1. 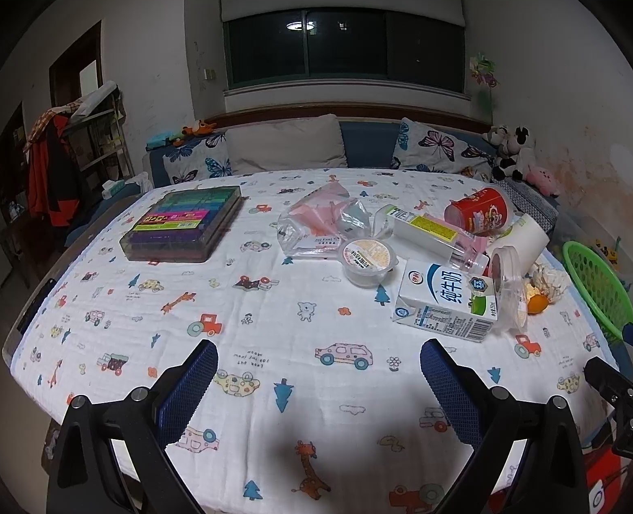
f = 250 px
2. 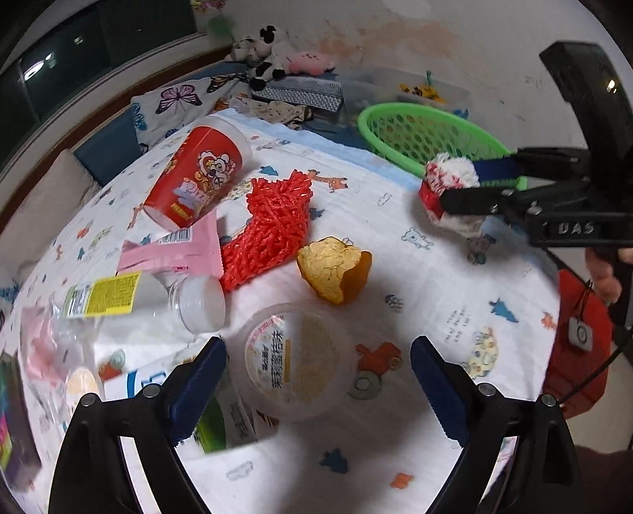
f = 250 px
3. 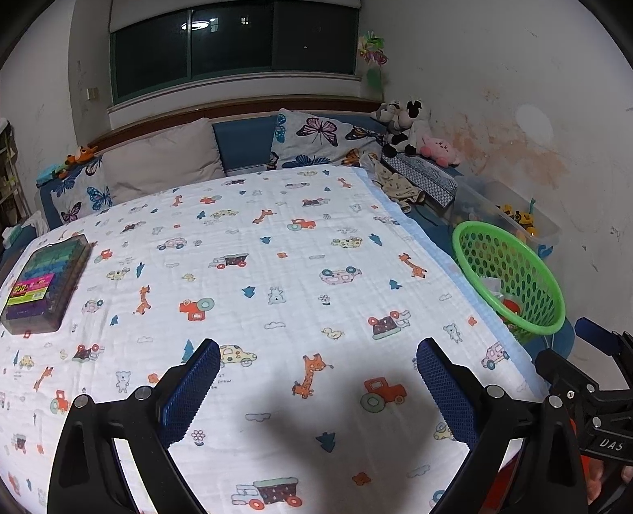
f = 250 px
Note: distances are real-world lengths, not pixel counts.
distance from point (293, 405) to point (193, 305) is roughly 16.7 centimetres
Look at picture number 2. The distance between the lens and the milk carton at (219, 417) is 10.1 centimetres.
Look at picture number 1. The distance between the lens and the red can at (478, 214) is 33.8 centimetres.
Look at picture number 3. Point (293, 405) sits 19.1 centimetres from the camera.
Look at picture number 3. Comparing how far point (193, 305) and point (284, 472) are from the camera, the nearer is point (284, 472).
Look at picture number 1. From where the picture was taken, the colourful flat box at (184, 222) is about 37.3 centimetres away.
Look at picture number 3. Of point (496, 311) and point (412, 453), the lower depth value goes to point (412, 453).
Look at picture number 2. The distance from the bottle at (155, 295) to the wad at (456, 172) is 22.0 centimetres.
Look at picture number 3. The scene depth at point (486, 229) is 43.4 centimetres.
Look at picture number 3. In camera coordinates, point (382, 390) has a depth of 20.4 centimetres.
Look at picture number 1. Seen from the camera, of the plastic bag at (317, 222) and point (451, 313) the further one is the plastic bag at (317, 222).
